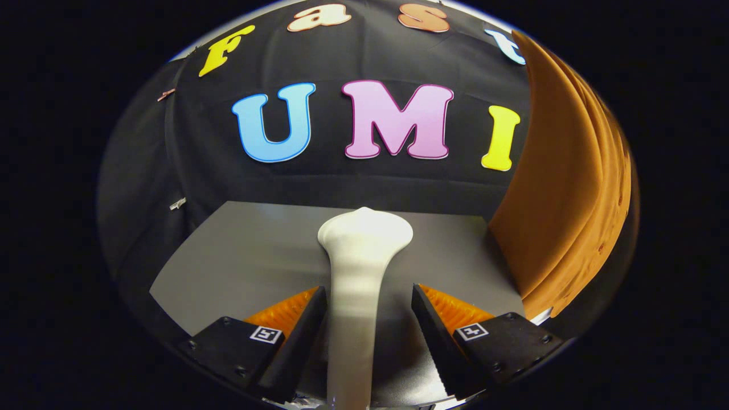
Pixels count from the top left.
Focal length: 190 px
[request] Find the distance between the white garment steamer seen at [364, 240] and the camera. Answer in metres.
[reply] Approx. 0.194 metres
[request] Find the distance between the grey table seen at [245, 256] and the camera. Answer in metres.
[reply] Approx. 0.213 metres
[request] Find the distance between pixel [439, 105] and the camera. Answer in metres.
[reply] Approx. 0.462 metres
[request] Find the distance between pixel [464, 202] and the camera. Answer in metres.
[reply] Approx. 0.683 metres
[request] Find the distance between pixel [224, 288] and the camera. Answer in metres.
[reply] Approx. 0.161 metres
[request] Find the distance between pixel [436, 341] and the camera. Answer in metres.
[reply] Approx. 0.074 metres
